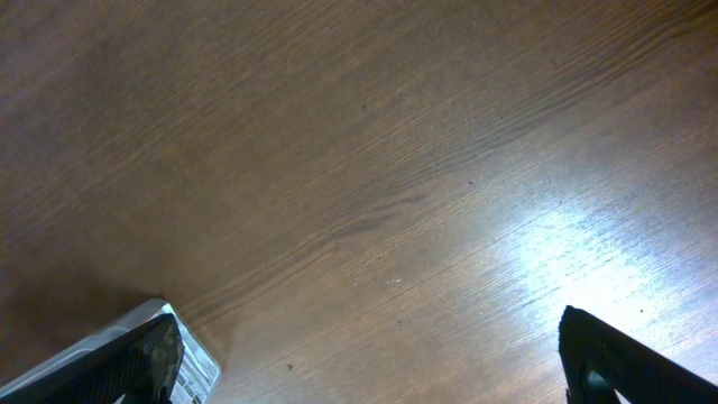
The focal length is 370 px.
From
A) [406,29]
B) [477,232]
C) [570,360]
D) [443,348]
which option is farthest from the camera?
[443,348]

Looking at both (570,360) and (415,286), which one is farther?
(415,286)

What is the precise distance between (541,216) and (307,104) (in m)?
0.242

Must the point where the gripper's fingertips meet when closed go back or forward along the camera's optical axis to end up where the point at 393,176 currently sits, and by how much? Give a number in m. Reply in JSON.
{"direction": "forward", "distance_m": 0.244}

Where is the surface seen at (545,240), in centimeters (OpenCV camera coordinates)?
(18.3, 3.9, 35.0)

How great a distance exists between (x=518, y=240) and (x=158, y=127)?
0.356 m

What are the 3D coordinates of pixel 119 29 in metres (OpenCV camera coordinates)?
(-0.209, -0.151, 0.318)

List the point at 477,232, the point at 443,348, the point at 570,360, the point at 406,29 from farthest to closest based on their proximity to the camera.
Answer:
the point at 443,348 → the point at 477,232 → the point at 406,29 → the point at 570,360

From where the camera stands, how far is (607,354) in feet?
0.228

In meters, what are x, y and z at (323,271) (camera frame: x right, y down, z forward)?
(-0.032, 0.069, 0.360)

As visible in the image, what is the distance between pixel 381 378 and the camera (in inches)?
15.11

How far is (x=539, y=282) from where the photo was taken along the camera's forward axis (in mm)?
359

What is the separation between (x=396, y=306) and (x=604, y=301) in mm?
208

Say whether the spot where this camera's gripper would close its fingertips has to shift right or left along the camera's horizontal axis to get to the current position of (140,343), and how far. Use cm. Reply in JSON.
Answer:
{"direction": "left", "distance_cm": 4.4}

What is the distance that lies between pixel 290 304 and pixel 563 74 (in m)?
0.334

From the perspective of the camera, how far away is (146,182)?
0.345 meters

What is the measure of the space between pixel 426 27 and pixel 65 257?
41.2 cm

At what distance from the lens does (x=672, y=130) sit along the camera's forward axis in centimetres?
32.7

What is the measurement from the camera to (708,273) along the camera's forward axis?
35.4cm

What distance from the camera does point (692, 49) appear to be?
31.3cm

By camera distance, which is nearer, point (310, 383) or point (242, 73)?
point (242, 73)

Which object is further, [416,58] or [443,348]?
[443,348]

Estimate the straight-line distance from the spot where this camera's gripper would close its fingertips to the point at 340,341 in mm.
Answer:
302

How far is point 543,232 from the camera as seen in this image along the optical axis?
348mm

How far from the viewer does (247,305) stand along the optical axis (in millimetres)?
369

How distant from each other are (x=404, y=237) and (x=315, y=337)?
140 millimetres

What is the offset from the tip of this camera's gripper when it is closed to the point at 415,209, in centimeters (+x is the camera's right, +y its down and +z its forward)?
(5.7, -2.7, 25.0)
